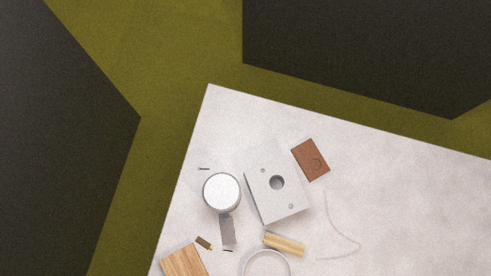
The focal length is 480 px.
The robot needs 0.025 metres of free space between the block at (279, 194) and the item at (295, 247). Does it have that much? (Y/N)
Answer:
N.
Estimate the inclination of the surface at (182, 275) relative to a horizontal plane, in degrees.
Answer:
About 1°.
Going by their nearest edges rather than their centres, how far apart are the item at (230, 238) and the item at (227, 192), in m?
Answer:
About 0.011 metres.
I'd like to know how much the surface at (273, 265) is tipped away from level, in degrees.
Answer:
About 0°.
